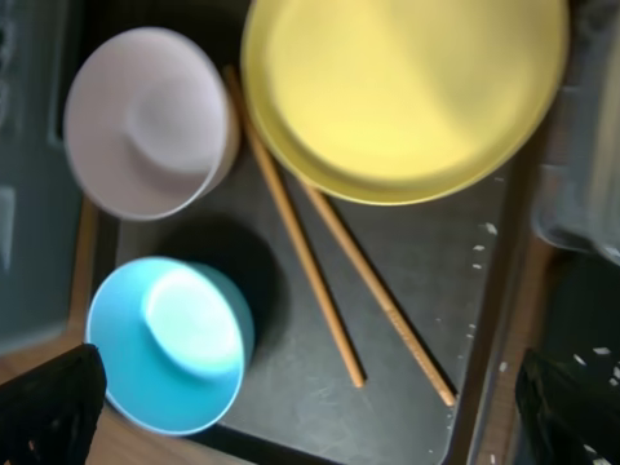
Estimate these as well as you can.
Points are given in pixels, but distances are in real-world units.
Q1. Checking: how far is point (158, 291) from point (206, 381)?
A1. 7.7 centimetres

Q2. Distance, point (92, 274) to point (110, 133)?
A2. 11.8 centimetres

Q3. how far between point (193, 337) and point (154, 195)
A3. 11.1 centimetres

Q4. Find the distance between point (91, 103) and the camera.
A4. 28.5 centimetres

